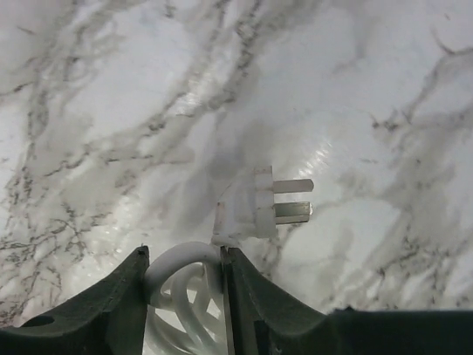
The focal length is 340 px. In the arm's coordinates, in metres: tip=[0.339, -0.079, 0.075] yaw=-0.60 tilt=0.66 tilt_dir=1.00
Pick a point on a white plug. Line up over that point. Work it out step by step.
White plug: at (248, 213)
Going straight down, the gripper lands at: (191, 256)
Gap right in the picture ≈ 0.025 m
Gap up in the picture ≈ 0.016 m
Picture right, in the arm's axes = (cos(yaw), sin(yaw)) = (cos(-0.60), sin(-0.60)) = (0.825, -0.565)
Picture up, in the arm's axes = (-sin(yaw), cos(yaw)) = (0.565, 0.825)
Move = gap right × picture right + gap up × picture up = 0.025 × (0.825, -0.565) + 0.016 × (0.565, 0.825) = (0.030, -0.001) m
Goal = tip + move = (0.339, -0.079) + (0.030, -0.001) = (0.369, -0.080) m
Distance to move = √(0.030² + (-0.001)²) = 0.030 m
Lined up to begin with (within 0.02 m)? 0.030 ≥ 0.02, so no
